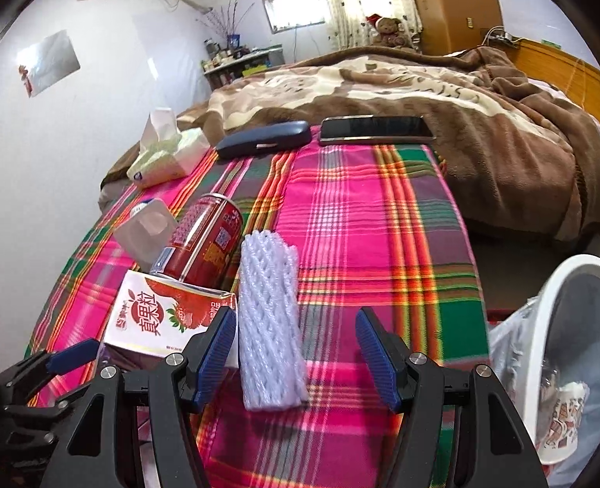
(1) How far away does the point at [437, 305] sit from the point where this was shot?
Solution: The camera is 13.1 centimetres from the point at [437, 305].
(2) Looking at this photo, is the point at [310, 305] farther from the camera than the point at [330, 135]? (yes/no)
Solution: No.
(3) I'd like to know how much farther the point at [348, 243] is than the point at [478, 346] from where the camera is.
Solution: Roughly 7.6 centimetres farther from the camera.
(4) How much distance separates the camera from the point at [269, 132]?
Solution: Somewhere near 31.4 centimetres.
(5) Depth to the point at [373, 258], please.
Solution: I'd estimate 16.6 centimetres.
